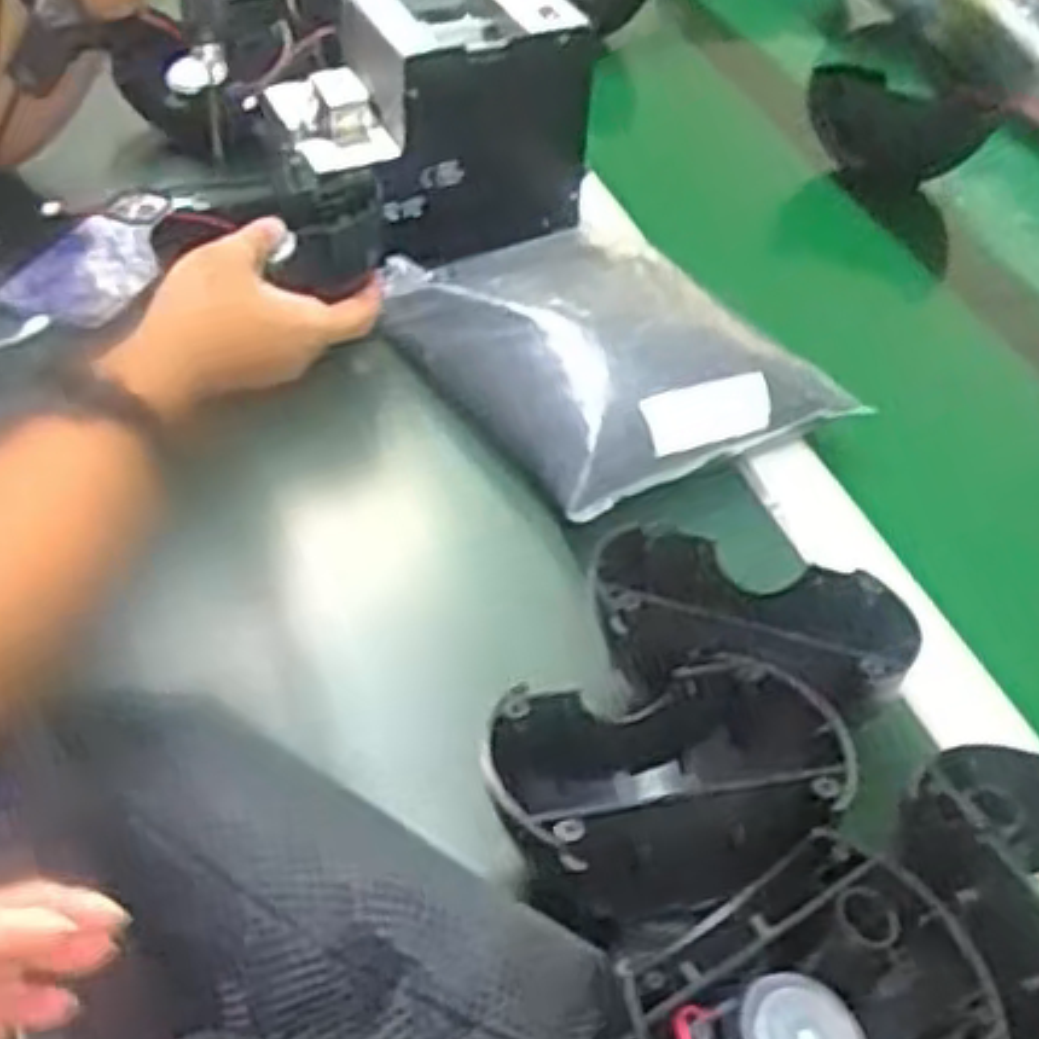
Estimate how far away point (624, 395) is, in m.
0.740
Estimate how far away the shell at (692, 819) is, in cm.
51.6
